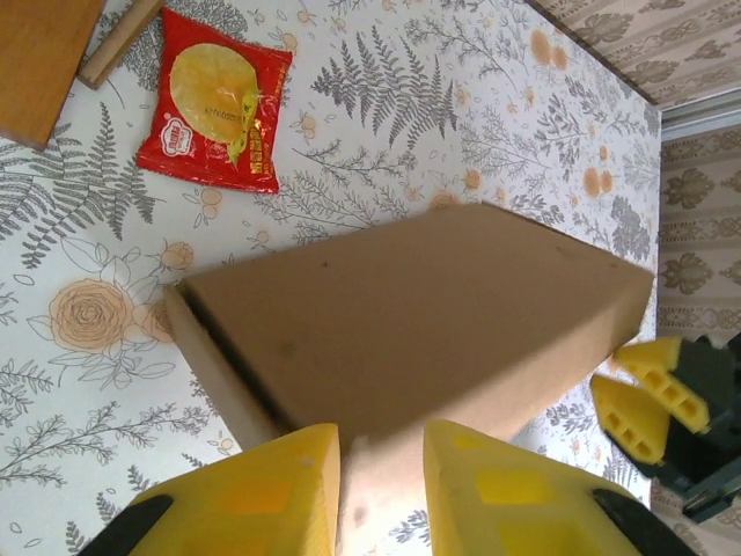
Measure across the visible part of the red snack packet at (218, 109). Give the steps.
Physical size ≈ 9.6 cm
Endpoints: (205, 185), (231, 38)
Size in pixels = sqrt((231 - 205)^2 + (185 - 38)^2) = 149 px
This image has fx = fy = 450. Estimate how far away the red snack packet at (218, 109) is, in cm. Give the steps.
Distance from the camera = focal length * physical size / size in pixels = 450 * 9.6 / 149 = 29.0 cm
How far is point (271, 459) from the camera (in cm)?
7.5
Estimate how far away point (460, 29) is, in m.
0.44
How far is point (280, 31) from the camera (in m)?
0.32
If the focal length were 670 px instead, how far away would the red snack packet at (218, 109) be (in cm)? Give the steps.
Distance from the camera = focal length * physical size / size in pixels = 670 * 9.6 / 149 = 43.2 cm
